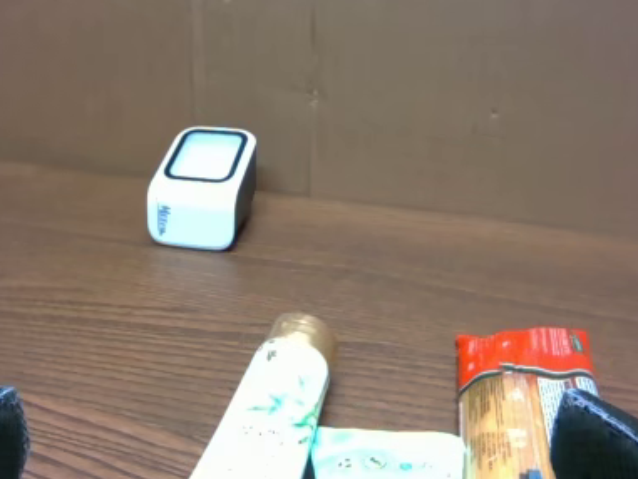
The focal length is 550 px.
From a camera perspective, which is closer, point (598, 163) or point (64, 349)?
point (64, 349)

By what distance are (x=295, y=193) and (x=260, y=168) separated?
53mm

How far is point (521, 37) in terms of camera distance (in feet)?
1.743

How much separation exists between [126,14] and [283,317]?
1.493ft

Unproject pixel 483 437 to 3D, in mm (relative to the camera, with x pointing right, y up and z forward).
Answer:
(87, -106, 300)

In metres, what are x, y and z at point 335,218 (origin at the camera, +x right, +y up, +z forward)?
(0.018, 0.024, 0.605)

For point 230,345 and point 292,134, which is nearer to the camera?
point 230,345

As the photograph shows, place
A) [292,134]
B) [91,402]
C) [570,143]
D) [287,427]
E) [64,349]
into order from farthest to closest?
[292,134] > [570,143] > [64,349] > [91,402] > [287,427]

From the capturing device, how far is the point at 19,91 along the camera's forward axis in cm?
70.1

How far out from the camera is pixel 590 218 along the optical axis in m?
0.592

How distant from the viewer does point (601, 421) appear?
0.084 meters

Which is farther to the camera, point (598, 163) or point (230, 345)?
point (598, 163)

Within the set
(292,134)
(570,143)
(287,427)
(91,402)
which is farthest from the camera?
(292,134)

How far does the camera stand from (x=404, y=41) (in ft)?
1.830

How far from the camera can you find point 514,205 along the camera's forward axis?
0.606m

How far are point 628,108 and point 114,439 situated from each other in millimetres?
534

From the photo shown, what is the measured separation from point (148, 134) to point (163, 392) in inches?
16.41

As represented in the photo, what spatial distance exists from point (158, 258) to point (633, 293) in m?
0.427

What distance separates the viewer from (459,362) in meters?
0.375

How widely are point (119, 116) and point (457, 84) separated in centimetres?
41.5

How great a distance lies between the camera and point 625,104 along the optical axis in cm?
53.6

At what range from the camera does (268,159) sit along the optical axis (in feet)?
2.146

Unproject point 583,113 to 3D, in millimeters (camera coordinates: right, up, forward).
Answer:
(262, 126, 549)
